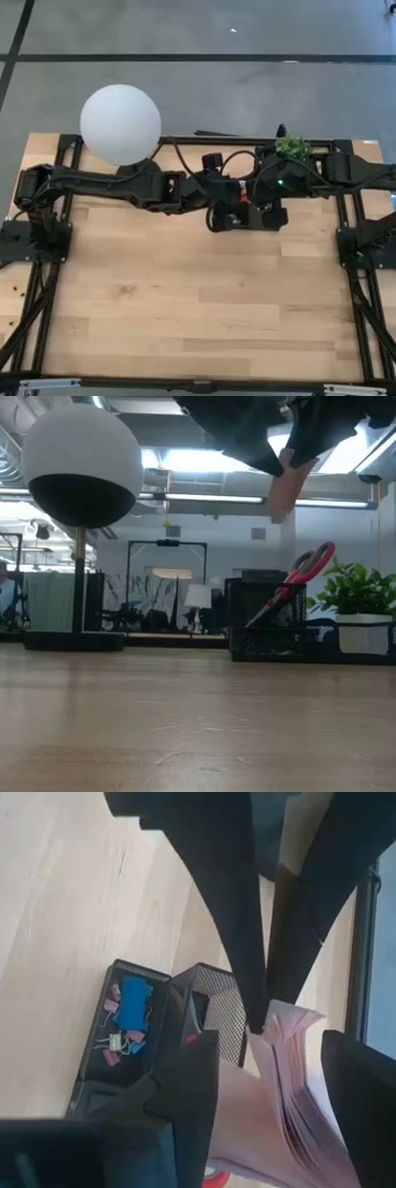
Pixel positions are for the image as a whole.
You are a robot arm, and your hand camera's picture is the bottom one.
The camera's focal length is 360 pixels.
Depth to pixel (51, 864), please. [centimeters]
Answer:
approximately 33.3 cm
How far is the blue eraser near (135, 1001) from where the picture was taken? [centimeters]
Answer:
approximately 33.0 cm
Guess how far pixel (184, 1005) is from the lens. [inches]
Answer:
approximately 11.2 in
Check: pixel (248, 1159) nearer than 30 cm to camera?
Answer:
yes
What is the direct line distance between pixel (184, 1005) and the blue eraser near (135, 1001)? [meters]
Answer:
approximately 0.065 m
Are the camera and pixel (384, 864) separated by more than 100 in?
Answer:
no
